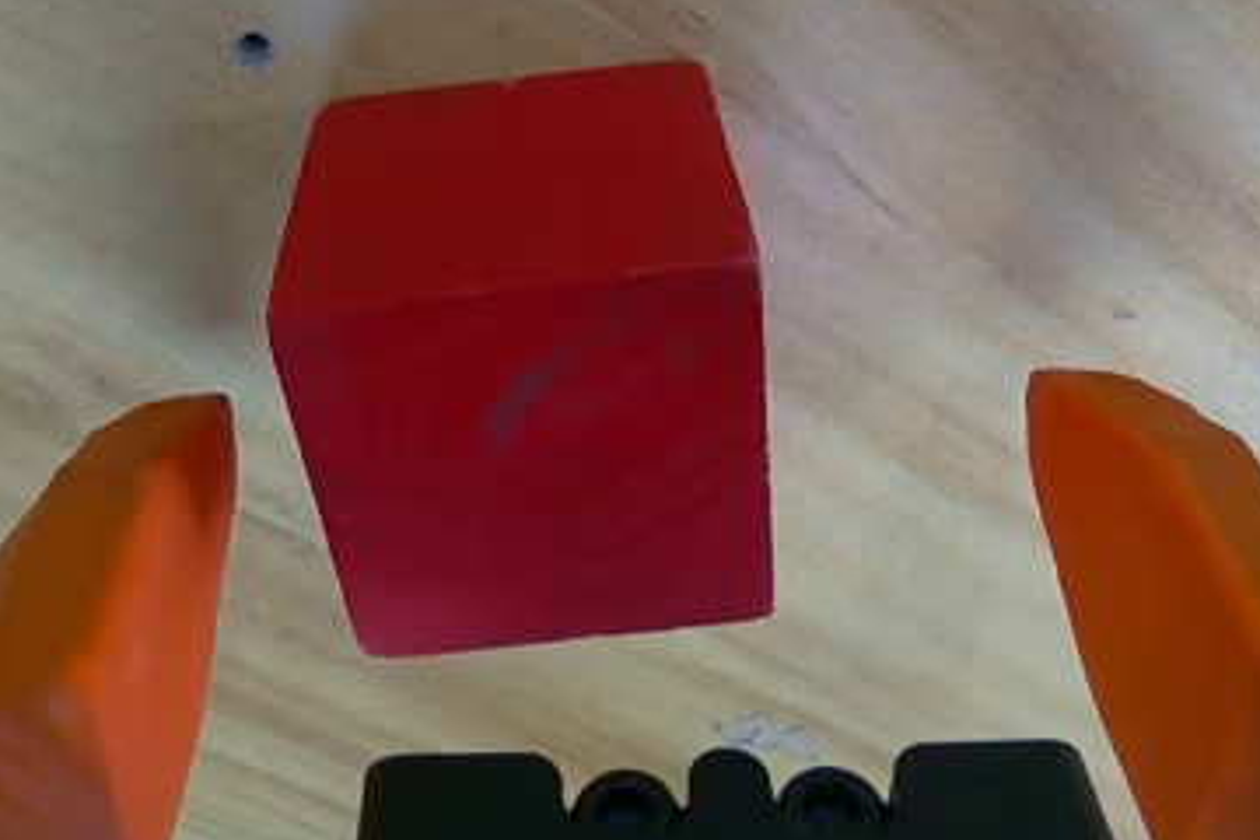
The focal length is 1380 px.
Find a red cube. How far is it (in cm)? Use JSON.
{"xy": [526, 351], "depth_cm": 11.0}
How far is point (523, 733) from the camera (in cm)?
19.8
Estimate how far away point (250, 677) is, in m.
0.19
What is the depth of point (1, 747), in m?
0.09
